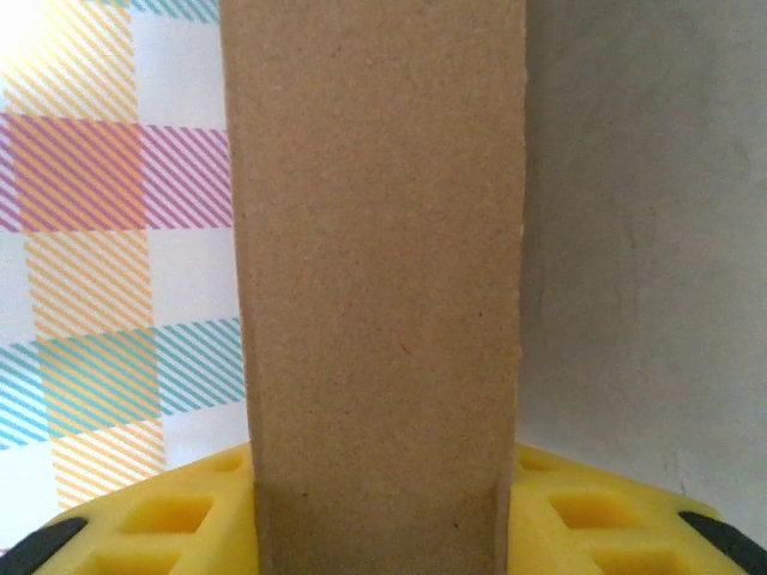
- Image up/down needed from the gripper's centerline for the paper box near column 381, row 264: Up.
